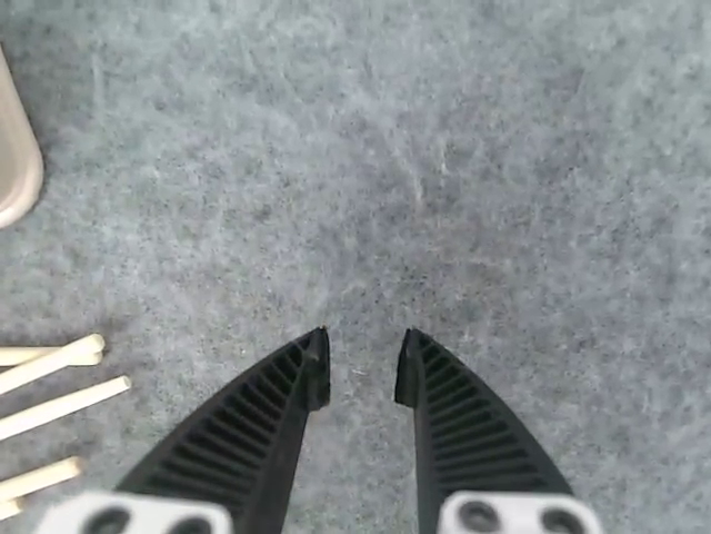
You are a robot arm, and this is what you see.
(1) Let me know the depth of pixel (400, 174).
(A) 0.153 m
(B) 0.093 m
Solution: (A) 0.153 m
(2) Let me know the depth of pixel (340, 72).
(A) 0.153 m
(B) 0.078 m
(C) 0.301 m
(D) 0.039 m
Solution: (A) 0.153 m
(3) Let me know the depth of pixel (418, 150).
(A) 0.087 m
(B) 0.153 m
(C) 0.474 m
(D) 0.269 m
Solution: (B) 0.153 m
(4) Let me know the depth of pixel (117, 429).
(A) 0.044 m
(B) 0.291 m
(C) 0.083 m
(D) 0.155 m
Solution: (D) 0.155 m
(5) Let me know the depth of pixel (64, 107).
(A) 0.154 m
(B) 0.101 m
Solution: (A) 0.154 m
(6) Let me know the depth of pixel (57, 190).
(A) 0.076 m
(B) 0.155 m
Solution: (B) 0.155 m
